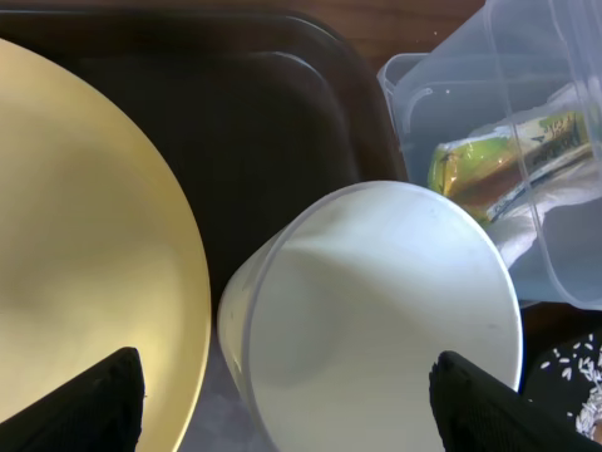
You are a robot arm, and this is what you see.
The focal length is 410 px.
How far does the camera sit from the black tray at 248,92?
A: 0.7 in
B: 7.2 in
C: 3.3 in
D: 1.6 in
B: 7.2 in
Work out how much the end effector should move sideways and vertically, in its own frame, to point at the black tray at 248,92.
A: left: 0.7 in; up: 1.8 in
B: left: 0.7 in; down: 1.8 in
A: left: 0.7 in; up: 1.8 in
